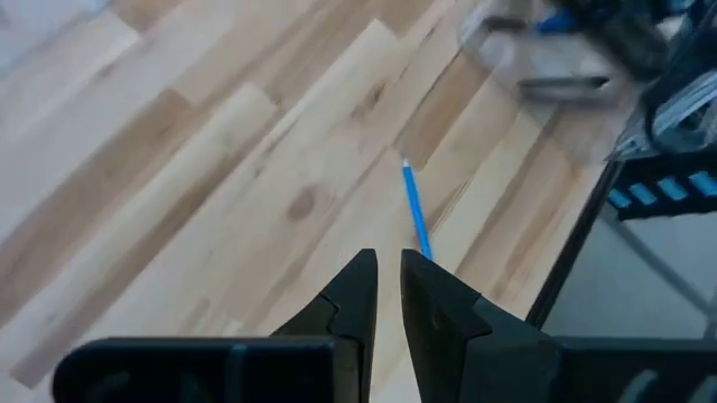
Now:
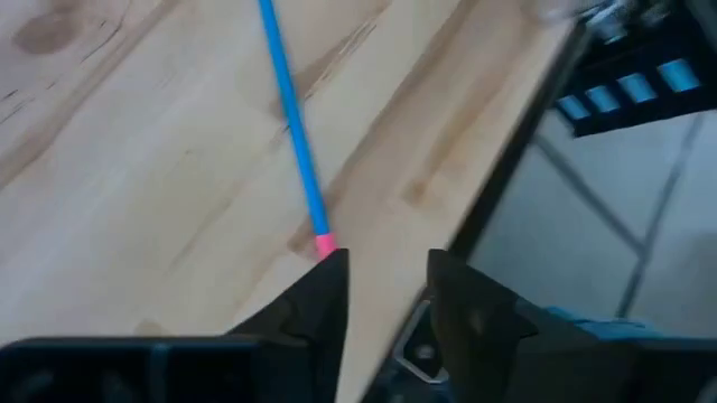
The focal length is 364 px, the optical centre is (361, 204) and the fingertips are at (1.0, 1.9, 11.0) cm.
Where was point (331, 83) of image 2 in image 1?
[445, 221]
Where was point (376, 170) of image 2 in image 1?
[473, 277]
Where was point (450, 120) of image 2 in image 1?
[521, 240]
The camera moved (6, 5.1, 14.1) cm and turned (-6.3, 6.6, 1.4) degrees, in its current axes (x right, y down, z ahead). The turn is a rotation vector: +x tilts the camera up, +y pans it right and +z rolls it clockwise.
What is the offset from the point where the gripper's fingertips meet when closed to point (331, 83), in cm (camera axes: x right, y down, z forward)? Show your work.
Match in image 1: (445, 221)
Lens distortion: small
With the camera's turn undone = (445, 221) rotated by (6.3, -6.6, -1.4) degrees = (402, 179)
Shift in y = 179 - 83 = 96 px
Pixels from centre = 179 - 204 = -25 px
Depth = (focal length * move down - pixels from centre * move ahead) / shift = (364 * 5.1 - (-25) * 14.1) / 96 = (1856.4 - (-352.5)) / 96 = 2208.9 / 96 = 23.0 cm
Right of the camera = (x - centre x) * depth / focal length = (331 - 361) * 23.0 / 364 = -1.9 cm
Down from the camera = (y - centre y) * depth / focal length = (83 - 204) * 23.0 / 364 = -7.6 cm
Offset = (right, down, depth) - fingertips = (-1.9, -7.6, 23.0) - (1.0, 1.9, 11.0) = (-2.9, -9.5, 12.0) cm
Is that point where the fingertips would close? no
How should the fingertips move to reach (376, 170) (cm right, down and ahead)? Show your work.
Match in image 1: (473, 277)
Lens distortion: small
With the camera's turn undone = (473, 277) rotated by (6.3, -6.6, -1.4) degrees = (428, 232)
Shift in y = 232 - 170 = 62 px
Pixels from centre = 232 - 204 = 28 px
Depth = (focal length * move down - pixels from centre * move ahead) / shift = (364 * 5.1 - 28 * 14.1) / 62 = (1856.4 - 394.8) / 62 = 1461.6 / 62 = 23.6 cm
Right of the camera = (x - centre x) * depth / focal length = (376 - 361) * 23.6 / 364 = 1.0 cm
Down from the camera = (y - centre y) * depth / focal length = (170 - 204) * 23.6 / 364 = -2.2 cm
Offset = (right, down, depth) - fingertips = (1.0, -2.2, 23.6) - (1.0, 1.9, 11.0) = (0.0, -4.1, 12.6) cm
Is that point where the fingertips would close? no
